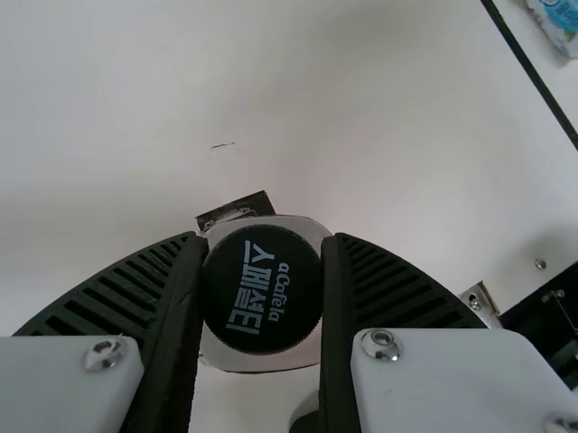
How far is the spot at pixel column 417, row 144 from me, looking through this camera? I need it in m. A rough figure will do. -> About 0.39 m from the camera.
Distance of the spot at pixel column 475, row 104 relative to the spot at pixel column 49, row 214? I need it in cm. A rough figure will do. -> Around 46 cm.
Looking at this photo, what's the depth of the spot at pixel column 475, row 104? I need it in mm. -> Estimated at 418 mm.
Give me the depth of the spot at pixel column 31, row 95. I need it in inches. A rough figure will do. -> About 12 in from the camera.
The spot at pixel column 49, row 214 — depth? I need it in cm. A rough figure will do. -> It's about 30 cm away.
